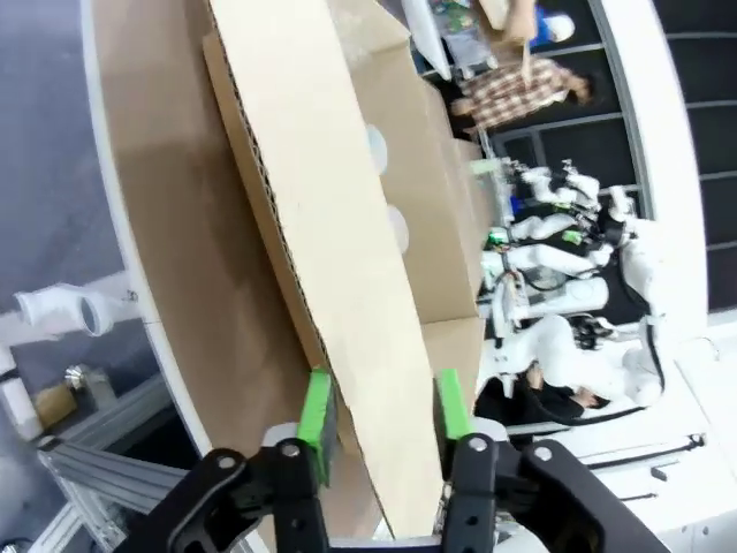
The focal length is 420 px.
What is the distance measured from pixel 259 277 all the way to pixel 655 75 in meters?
5.016

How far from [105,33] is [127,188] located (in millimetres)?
96

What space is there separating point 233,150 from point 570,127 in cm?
480.2

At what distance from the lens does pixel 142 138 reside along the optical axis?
20.4 centimetres

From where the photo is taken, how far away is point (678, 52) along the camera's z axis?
10.482 feet

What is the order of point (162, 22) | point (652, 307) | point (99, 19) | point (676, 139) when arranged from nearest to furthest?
point (99, 19) < point (162, 22) < point (652, 307) < point (676, 139)

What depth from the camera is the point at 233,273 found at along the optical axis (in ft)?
0.882

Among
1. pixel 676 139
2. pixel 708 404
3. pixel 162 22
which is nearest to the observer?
pixel 162 22

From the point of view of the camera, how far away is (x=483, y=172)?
2753mm

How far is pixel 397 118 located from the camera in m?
0.510

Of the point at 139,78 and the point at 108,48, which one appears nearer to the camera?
the point at 108,48

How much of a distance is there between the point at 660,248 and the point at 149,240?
3.677ft

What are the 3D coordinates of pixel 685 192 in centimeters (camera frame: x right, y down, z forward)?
(372.8, -105.4, 381.9)

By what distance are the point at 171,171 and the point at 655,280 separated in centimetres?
104.2

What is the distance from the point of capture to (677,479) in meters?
1.999

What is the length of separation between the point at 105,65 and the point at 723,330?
19.558 feet

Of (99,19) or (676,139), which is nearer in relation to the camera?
(99,19)

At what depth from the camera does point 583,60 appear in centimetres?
362.9

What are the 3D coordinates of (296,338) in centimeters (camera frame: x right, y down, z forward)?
(-5.7, 4.4, 32.7)

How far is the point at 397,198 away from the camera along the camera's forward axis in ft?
1.775

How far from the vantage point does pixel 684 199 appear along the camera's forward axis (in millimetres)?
3851

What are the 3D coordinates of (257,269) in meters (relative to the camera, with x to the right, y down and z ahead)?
(-0.080, -0.010, 0.294)
